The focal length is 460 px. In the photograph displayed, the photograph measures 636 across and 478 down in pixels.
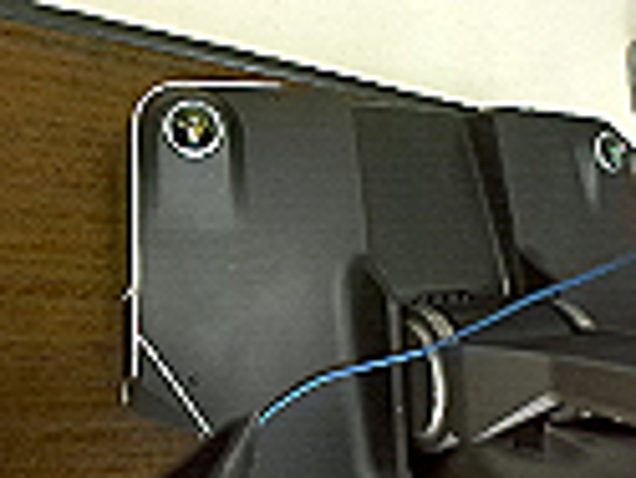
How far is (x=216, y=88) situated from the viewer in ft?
1.519

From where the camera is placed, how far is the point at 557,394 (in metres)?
0.284

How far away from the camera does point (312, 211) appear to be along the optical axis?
467 millimetres

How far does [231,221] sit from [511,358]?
27.0cm

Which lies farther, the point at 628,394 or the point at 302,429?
the point at 302,429

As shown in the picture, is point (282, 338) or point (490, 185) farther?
point (490, 185)

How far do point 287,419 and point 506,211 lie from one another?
0.346 m

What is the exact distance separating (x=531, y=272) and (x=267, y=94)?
0.358 metres

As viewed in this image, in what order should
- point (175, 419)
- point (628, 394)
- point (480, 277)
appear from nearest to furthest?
point (628, 394), point (175, 419), point (480, 277)

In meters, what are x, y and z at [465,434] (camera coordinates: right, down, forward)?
(0.115, 0.153, 0.357)

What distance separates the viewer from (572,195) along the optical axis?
0.579 metres

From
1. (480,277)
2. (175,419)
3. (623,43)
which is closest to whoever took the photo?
(175,419)

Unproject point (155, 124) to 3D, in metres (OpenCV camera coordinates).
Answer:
(-0.152, -0.107, 0.435)

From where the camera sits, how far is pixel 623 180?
614 millimetres

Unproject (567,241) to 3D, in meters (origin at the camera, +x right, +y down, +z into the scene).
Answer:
(0.306, 0.003, 0.561)

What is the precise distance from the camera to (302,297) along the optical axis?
1.451ft

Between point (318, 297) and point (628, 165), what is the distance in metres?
0.483

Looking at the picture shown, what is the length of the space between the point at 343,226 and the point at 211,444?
1.235 ft

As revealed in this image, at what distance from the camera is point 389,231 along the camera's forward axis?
0.518 meters

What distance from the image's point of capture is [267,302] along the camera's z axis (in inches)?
17.07

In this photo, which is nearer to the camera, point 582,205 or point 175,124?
point 175,124

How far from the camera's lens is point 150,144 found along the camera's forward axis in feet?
1.414

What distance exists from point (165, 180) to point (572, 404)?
369mm
